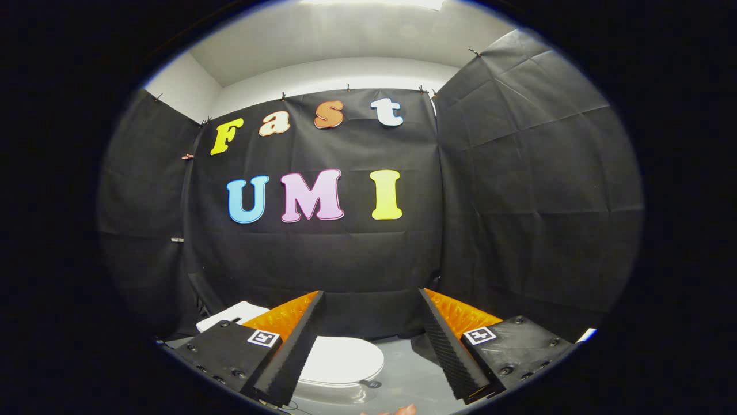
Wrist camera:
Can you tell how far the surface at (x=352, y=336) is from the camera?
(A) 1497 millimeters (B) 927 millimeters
B
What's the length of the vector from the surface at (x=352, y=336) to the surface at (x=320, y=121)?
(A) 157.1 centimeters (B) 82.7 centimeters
A
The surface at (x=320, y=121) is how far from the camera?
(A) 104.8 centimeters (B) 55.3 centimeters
A
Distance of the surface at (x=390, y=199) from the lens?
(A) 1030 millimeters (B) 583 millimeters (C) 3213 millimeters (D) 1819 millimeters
A
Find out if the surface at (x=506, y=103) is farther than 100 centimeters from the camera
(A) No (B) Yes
A
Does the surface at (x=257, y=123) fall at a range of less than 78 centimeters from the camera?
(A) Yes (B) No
B
